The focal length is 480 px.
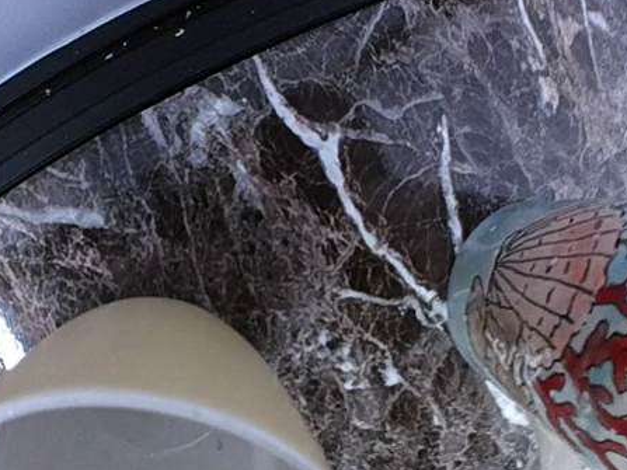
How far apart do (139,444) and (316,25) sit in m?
0.161

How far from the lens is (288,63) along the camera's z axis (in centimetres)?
15.8

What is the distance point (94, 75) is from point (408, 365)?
0.514 ft

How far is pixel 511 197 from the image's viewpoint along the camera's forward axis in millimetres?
186

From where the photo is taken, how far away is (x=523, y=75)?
7.17 inches

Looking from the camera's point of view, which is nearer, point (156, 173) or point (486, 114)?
point (156, 173)

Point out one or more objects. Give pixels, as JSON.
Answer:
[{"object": "yellow ceramic mug", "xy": [132, 379]}]

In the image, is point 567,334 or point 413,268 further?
point 413,268

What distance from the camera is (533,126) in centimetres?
18.6

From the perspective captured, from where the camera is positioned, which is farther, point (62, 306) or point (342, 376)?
point (342, 376)

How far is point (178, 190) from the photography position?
154 millimetres

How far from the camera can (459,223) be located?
18.0 cm

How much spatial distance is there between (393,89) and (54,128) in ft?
0.392

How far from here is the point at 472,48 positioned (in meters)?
0.175

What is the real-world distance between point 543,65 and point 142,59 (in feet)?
0.529

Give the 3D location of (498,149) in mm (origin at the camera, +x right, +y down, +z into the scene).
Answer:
(74, -35, 182)

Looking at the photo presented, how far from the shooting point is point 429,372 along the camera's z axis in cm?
18.4

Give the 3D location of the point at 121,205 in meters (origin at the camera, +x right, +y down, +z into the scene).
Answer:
(-0.063, -0.010, 0.150)
